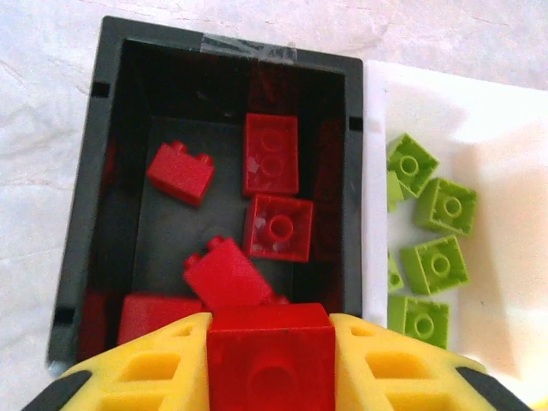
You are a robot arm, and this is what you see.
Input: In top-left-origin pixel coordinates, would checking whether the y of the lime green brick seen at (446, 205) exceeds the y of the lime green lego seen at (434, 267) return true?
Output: No
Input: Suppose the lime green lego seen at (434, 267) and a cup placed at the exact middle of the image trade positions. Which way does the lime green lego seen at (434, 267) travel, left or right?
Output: Left
